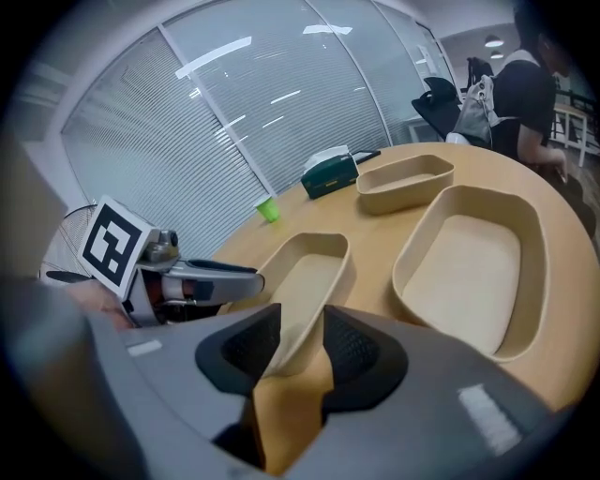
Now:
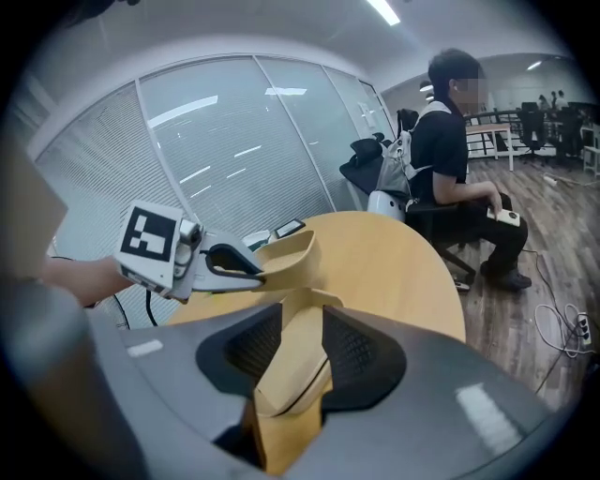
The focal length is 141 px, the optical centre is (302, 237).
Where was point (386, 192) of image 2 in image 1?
[464, 136]
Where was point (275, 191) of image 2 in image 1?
[334, 129]
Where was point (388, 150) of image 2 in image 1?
[469, 92]
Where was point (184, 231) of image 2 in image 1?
moved
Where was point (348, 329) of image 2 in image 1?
on the gripper
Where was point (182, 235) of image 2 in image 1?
moved
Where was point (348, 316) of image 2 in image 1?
on the gripper
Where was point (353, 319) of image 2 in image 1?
on the gripper
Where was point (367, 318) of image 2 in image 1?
on the gripper
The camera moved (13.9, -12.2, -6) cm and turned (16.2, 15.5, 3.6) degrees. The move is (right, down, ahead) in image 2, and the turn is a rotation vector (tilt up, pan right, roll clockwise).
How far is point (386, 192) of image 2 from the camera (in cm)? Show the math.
Same point in image 1: (464, 136)
Lens distortion: too large to triangulate
Depth ≈ 70.0 cm
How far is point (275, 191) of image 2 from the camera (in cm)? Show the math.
Same point in image 1: (334, 129)
Lens distortion: too large to triangulate
Depth ≈ 107.3 cm
